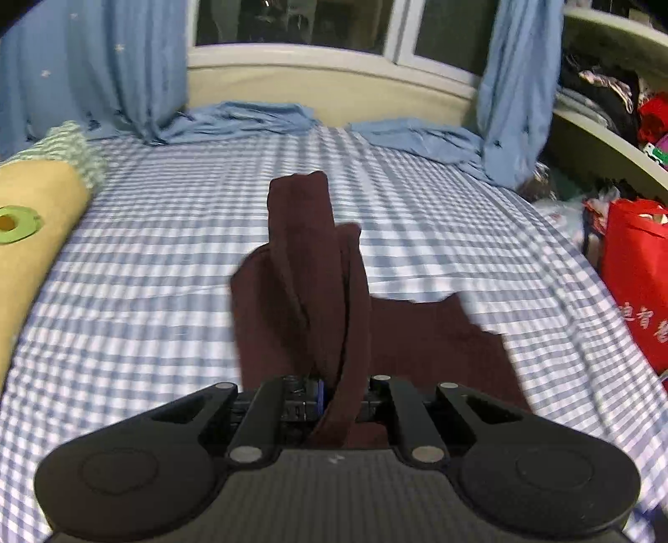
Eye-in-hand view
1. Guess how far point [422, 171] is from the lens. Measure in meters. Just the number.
0.888
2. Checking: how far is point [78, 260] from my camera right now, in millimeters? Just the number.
424
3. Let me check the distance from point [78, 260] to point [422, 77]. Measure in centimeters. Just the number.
128.7
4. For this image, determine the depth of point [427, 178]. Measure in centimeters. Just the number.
85.2
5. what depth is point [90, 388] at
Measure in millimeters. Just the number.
281
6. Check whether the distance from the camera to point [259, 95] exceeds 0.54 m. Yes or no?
Yes
